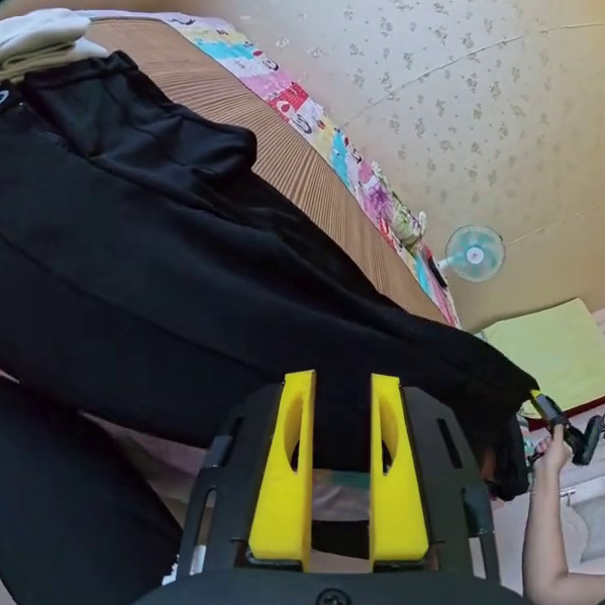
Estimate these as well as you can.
<question>So how far away from us is the spot at pixel (351, 158) in this picture?</question>
<answer>About 1.37 m.</answer>
<question>So how far away from us is the spot at pixel (445, 177) in this picture?</question>
<answer>About 1.53 m.</answer>
<question>So how far away from us is the spot at pixel (558, 316) in this picture?</question>
<answer>About 1.82 m.</answer>
<question>So how far away from us is the spot at pixel (539, 307) in this picture?</question>
<answer>About 1.94 m.</answer>
